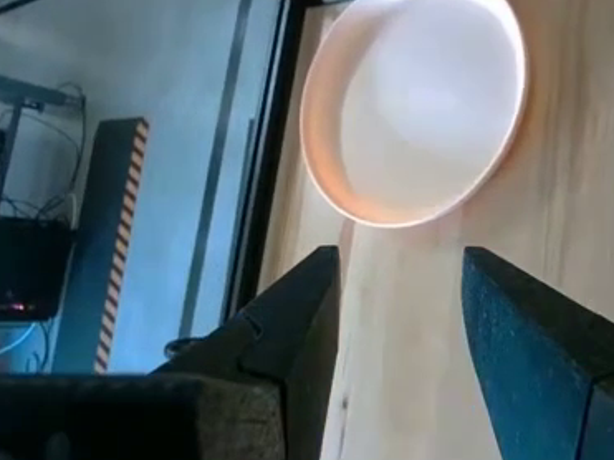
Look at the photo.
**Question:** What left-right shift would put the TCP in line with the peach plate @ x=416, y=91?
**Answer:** right by 0.030 m

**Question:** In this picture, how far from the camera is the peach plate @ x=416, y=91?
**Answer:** 0.390 m

